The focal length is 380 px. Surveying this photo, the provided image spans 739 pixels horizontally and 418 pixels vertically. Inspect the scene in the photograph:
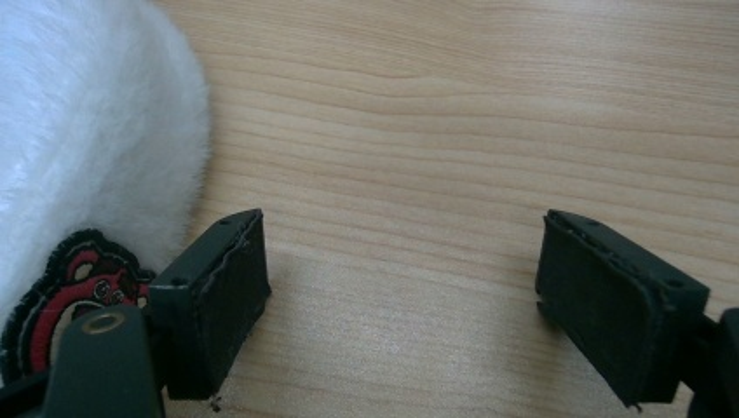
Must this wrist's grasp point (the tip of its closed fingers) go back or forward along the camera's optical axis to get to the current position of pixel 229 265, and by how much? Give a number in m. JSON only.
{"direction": "back", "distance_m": 0.040}

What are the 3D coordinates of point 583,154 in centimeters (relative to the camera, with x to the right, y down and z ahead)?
(7.5, -1.9, 13.3)

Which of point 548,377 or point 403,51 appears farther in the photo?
point 403,51

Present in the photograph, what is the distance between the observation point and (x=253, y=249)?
0.084 metres

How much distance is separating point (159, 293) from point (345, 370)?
0.184ft

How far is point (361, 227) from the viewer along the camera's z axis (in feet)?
0.399

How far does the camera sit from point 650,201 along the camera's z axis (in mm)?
125

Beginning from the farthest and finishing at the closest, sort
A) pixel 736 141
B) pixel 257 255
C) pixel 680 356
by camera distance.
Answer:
pixel 736 141
pixel 257 255
pixel 680 356

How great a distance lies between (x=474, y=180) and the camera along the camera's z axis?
0.129m

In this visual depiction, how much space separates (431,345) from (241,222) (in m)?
0.061

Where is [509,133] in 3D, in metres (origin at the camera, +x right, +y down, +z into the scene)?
(0.051, -0.027, 0.136)

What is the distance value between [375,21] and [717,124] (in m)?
0.135

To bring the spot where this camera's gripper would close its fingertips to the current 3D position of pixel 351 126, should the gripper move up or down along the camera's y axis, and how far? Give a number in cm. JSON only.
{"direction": "up", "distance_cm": 3.6}

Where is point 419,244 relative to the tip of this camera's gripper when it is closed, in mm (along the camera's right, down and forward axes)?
(7, 5, 7)

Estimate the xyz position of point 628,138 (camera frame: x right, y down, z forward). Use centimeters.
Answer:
(9.3, -2.5, 13.5)

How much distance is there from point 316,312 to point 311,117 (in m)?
0.070

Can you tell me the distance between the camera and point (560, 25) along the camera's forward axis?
159mm

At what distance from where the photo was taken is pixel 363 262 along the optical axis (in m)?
0.117

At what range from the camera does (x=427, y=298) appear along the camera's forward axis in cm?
11.1

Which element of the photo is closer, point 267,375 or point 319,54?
point 267,375

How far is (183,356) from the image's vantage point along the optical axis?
0.063 meters

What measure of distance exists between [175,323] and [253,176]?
0.240ft

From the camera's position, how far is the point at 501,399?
0.315 ft

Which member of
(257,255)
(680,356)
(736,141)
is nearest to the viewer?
(680,356)

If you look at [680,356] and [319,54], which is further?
[319,54]

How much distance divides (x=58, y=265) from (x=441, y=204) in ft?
0.348

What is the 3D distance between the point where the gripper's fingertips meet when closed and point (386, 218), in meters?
0.012
